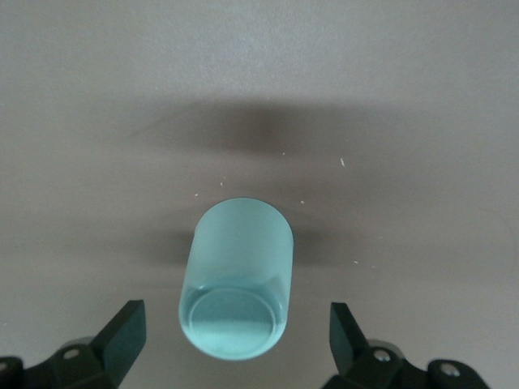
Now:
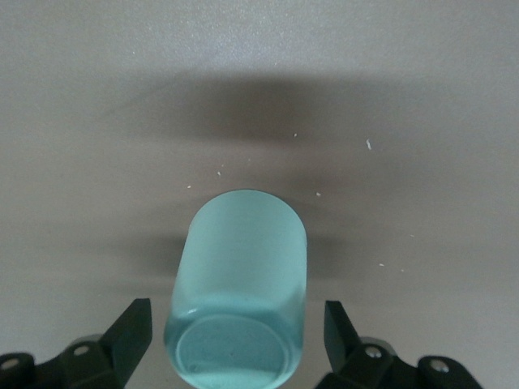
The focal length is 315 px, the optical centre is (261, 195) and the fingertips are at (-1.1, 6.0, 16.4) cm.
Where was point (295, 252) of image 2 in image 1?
[283, 246]
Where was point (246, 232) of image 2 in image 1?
[243, 230]
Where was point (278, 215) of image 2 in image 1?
[269, 218]
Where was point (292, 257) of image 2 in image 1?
[280, 250]
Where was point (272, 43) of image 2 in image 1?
[266, 82]
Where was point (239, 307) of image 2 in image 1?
[238, 282]
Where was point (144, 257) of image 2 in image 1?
[156, 252]
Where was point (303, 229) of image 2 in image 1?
[290, 230]
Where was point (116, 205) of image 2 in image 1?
[134, 209]
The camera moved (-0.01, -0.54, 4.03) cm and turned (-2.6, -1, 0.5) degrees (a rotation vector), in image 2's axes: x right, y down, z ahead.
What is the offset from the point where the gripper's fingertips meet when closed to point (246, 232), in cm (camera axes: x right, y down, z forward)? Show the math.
In image 1: (243, 230)
Lens distortion: small
Corrected for the turn = (243, 230) rotated by (2.6, 1, -0.5) degrees = (249, 216)
Disparity in y = 216 - 232 = -16 px
Pixels from centre = 216 - 195 = 21 px
Depth = (focal length × move down - pixels from centre × move ahead) / disparity = (315 × (-0.54) - 21 × 4.03) / (-16) = (-170.1 - 84.63) / (-16) = -254.73 / (-16) = 15.9 cm
Right of the camera = (x - centre x) × depth / focal length = (246 - 261) × 15.9 / 315 = -0.8 cm
Down from the camera = (y - centre y) × depth / focal length = (232 - 195) × 15.9 / 315 = 1.9 cm
From the fingertips = (right, down, depth) - fingertips = (-0.8, 1.9, 15.9) - (-1.1, 6.0, 16.4) = (0.3, -4.1, -0.5) cm
Would the fingertips close on that exact spot? no
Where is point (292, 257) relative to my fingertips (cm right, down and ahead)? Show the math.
In image 1: (280, 250)
Lens distortion: small
Corrected for the turn = (280, 250) rotated by (2.6, 1, -0.5) degrees = (286, 235)
Disparity in y = 235 - 257 = -22 px
Pixels from centre = 235 - 195 = 40 px
Depth = (focal length × move down - pixels from centre × move ahead) / disparity = (315 × (-0.54) - 40 × 4.03) / (-22) = (-170.1 - 161.2) / (-22) = -331.3 / (-22) = 15.1 cm
Right of the camera = (x - centre x) × depth / focal length = (292 - 261) × 15.1 / 315 = 1.5 cm
Down from the camera = (y - centre y) × depth / focal length = (257 - 195) × 15.1 / 315 = 3.0 cm
From the fingertips = (right, down, depth) - fingertips = (1.5, 3.0, 15.1) - (-1.1, 6.0, 16.4) = (2.6, -3.0, -1.3) cm
Would the fingertips close on that exact spot? no
